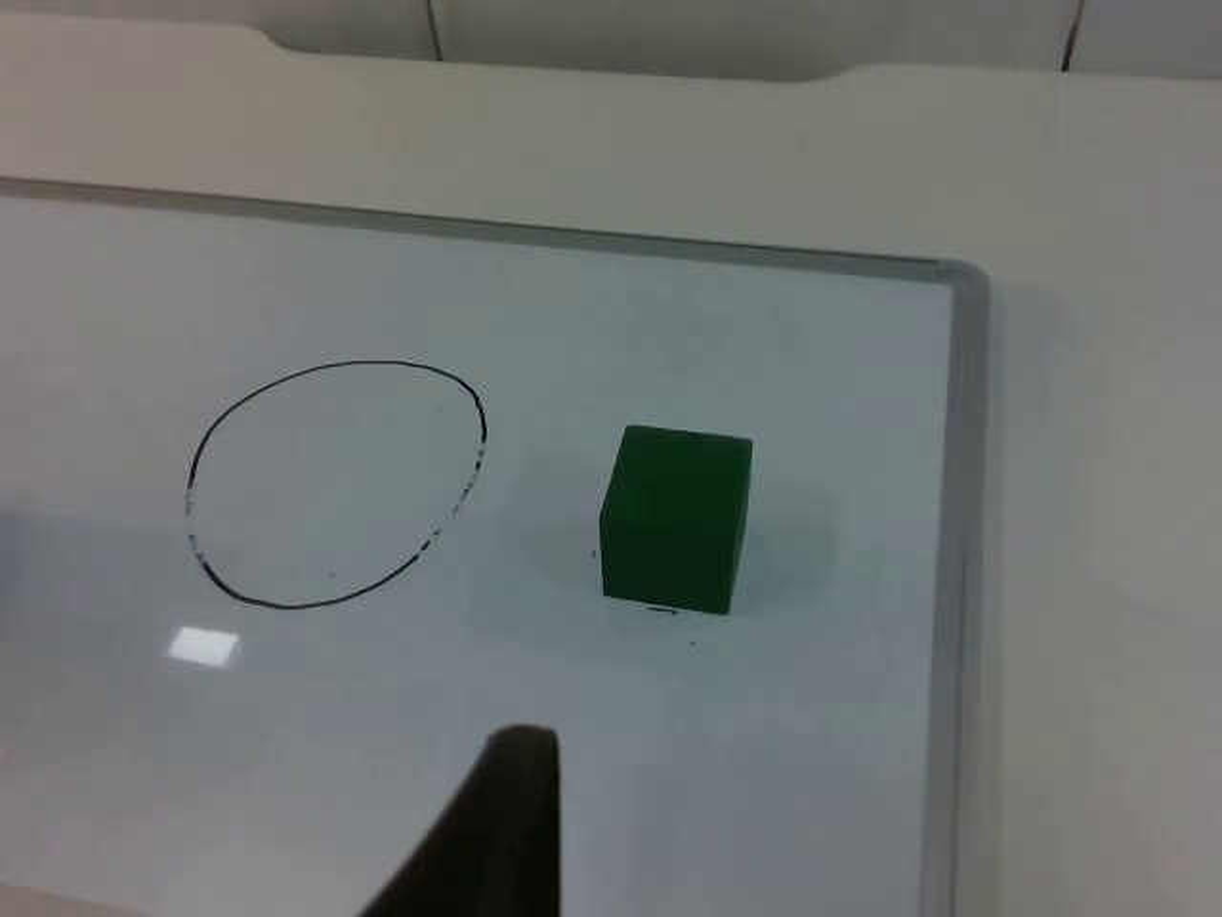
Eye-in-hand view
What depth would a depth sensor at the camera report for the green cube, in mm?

409 mm

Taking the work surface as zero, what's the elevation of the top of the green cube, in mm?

54 mm

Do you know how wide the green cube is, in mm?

50 mm

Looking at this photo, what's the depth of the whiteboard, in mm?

489 mm

